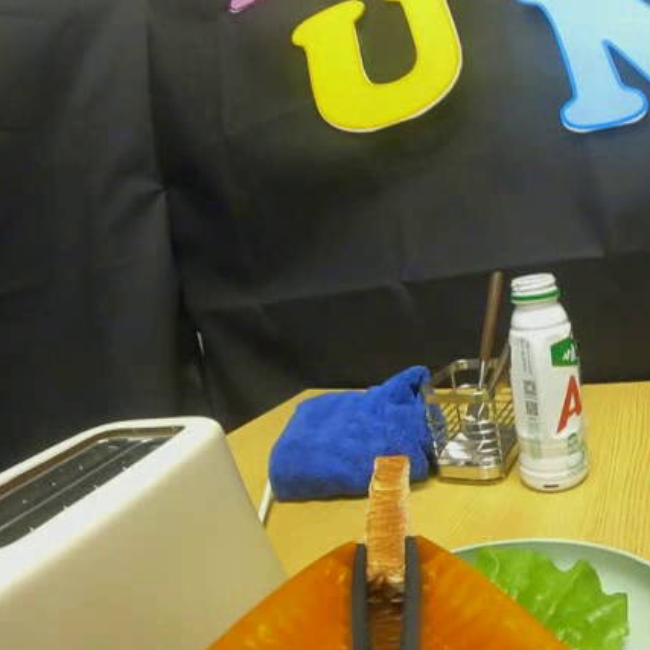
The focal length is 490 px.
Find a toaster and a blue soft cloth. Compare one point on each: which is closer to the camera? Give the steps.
Toaster: pixel (95, 562), depth ~ 13.7 cm
Blue soft cloth: pixel (352, 425), depth ~ 46.6 cm
Comparison: 13.7 < 46.6
Closer: toaster
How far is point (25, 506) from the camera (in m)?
0.173
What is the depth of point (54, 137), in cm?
74.2
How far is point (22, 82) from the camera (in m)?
0.647
